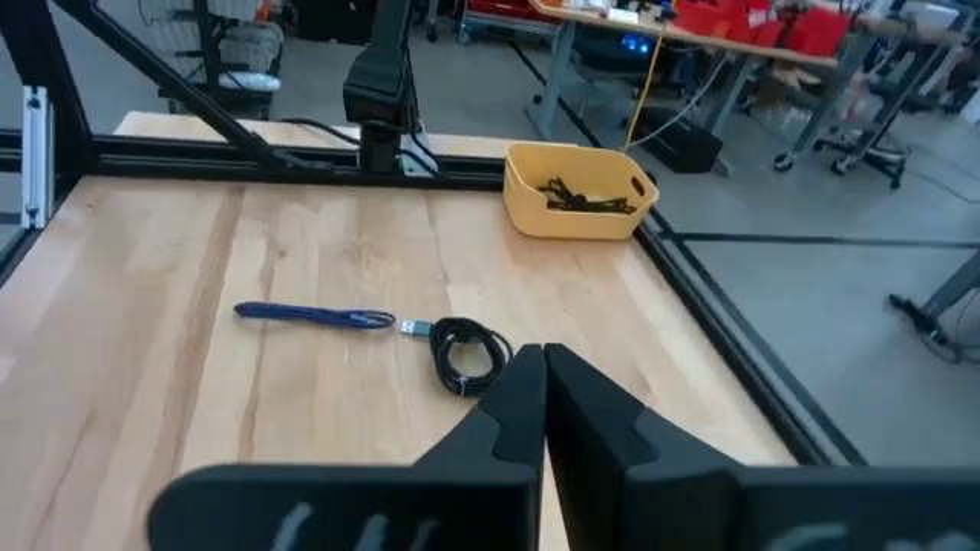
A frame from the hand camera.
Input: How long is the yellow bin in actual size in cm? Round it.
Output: 21 cm
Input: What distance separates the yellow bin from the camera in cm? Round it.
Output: 75 cm
